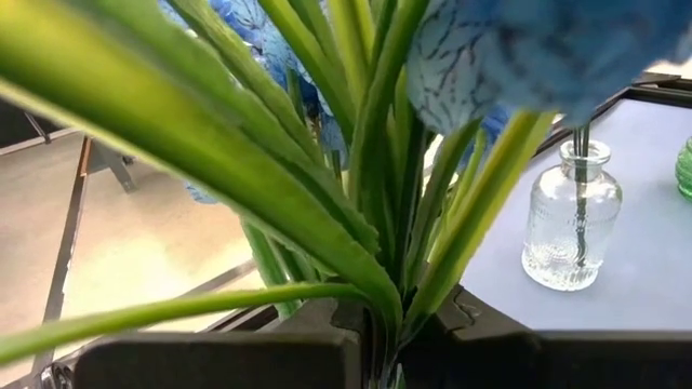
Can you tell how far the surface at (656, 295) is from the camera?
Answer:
The surface at (656, 295) sits about 29.4 centimetres away.
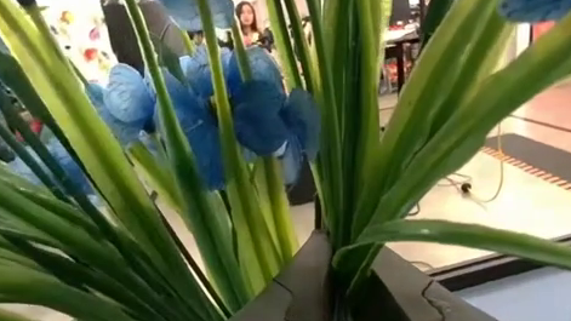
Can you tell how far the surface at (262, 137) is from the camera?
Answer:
The surface at (262, 137) sits about 10.7 centimetres away.
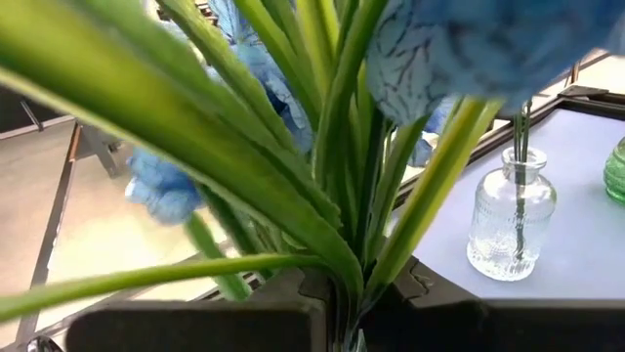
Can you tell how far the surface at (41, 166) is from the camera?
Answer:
The surface at (41, 166) sits about 305.6 centimetres away.
